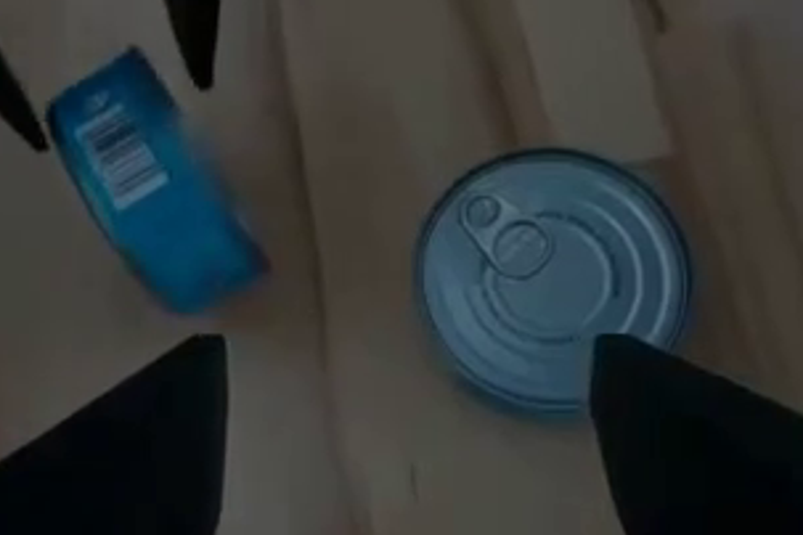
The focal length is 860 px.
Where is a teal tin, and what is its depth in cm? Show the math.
Position in the image: (147, 181)
Endpoints: (87, 81), (216, 300)
Apparent span = √((216 − 87)² + (300 − 81)²) = 254 px
Physical span ≈ 7.6 cm
Depth = focal length × physical span ÷ apparent span = 860 × 7.6 ÷ 254 = 25.7 cm
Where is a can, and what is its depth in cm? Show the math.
Position in the image: (552, 258)
Endpoints: (443, 348), (659, 199)
Apparent span = √((659 − 443)² + (348 − 199)²) = 262 px
Physical span ≈ 8.4 cm
Depth = focal length × physical span ÷ apparent span = 860 × 8.4 ÷ 262 = 27.6 cm
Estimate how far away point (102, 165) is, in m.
0.242
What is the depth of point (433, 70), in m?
0.336
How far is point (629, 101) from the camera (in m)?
0.321
